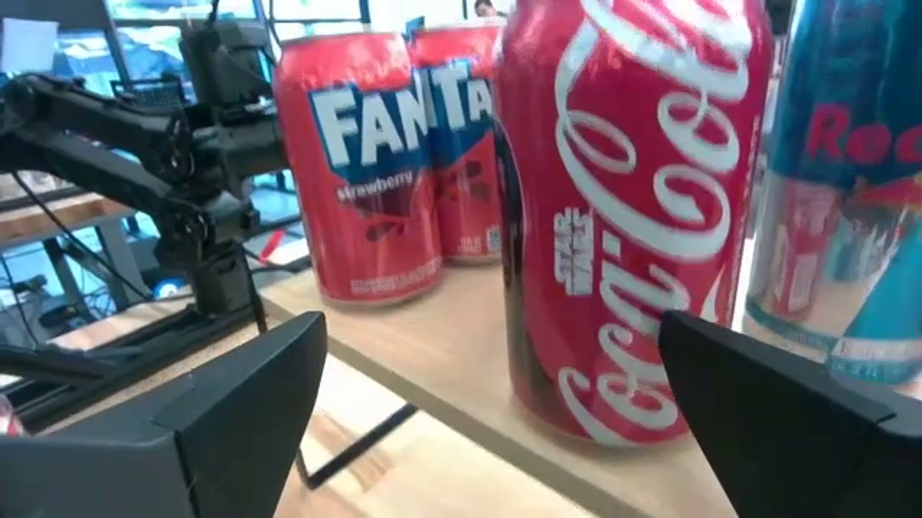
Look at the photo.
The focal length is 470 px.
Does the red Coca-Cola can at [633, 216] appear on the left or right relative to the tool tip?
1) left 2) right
2

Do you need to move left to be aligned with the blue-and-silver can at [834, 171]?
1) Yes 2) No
2

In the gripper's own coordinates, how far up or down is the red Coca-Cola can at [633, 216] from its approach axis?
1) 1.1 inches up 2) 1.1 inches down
1

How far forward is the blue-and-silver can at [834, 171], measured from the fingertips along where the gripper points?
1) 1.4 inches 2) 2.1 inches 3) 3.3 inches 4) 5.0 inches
1

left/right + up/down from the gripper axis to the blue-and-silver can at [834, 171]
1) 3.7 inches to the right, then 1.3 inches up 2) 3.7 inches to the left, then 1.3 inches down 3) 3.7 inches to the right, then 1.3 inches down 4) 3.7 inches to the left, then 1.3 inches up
1

